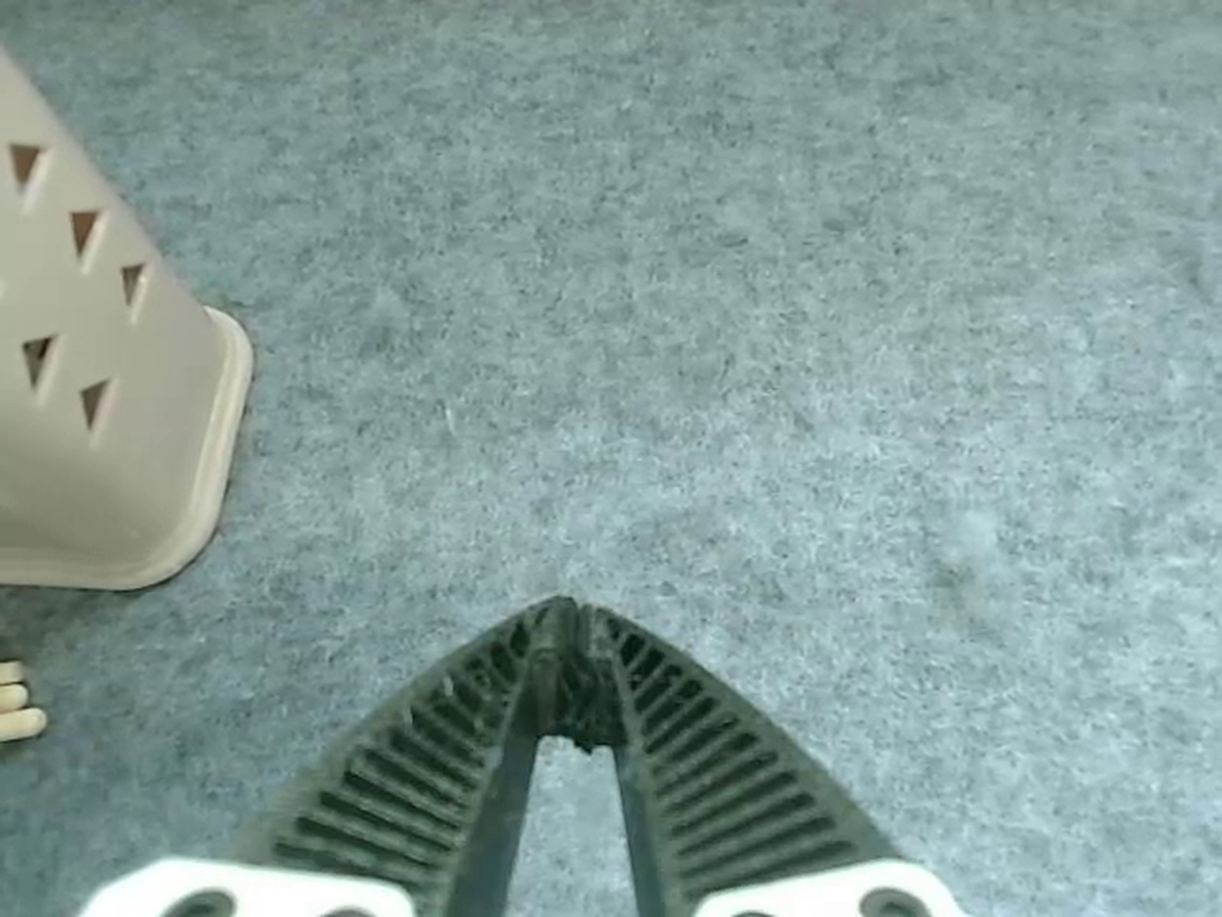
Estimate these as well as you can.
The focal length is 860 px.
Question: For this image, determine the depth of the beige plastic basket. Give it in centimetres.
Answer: 16.6

